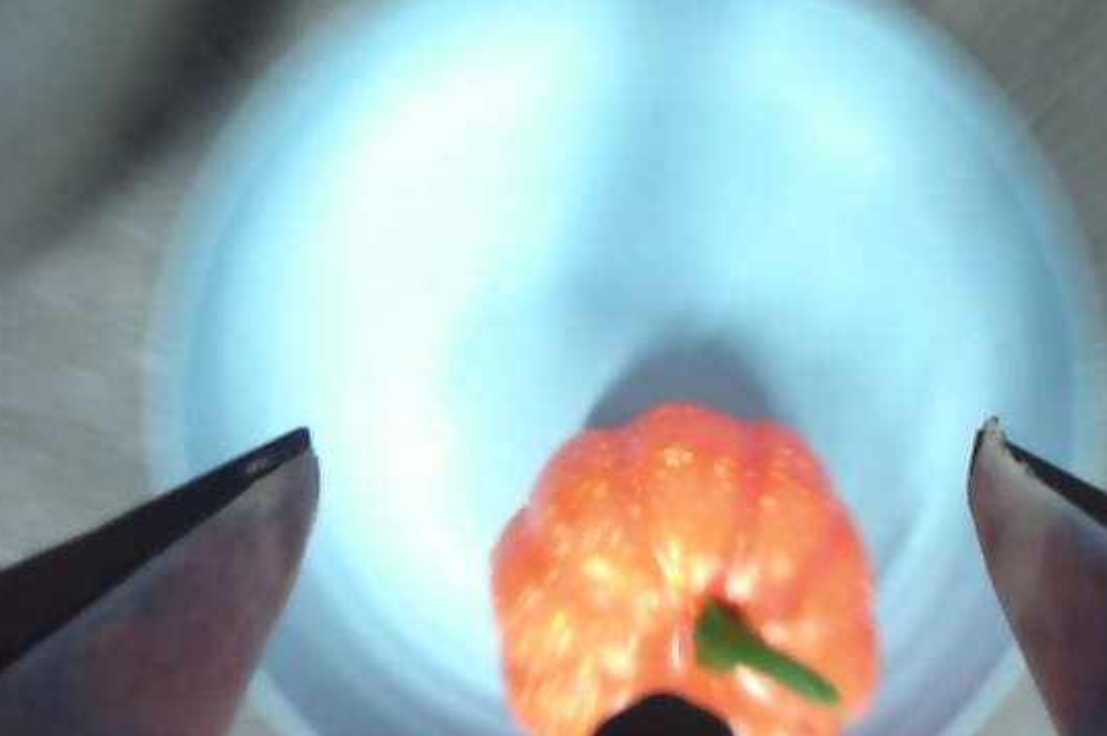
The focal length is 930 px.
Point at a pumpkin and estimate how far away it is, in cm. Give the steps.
Position in the image: (683, 575)
Opposite edges: (493, 586), (872, 586)
Size in the image = 872 − 493 = 379 px
Physical size ≈ 7.4 cm
Distance from the camera = focal length × physical size ÷ size in the image = 930 × 7.4 ÷ 379 = 18.2 cm
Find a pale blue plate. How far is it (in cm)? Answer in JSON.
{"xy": [383, 298], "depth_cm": 22.1}
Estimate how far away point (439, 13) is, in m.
0.198
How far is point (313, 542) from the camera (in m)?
0.223
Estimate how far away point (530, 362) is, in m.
0.225
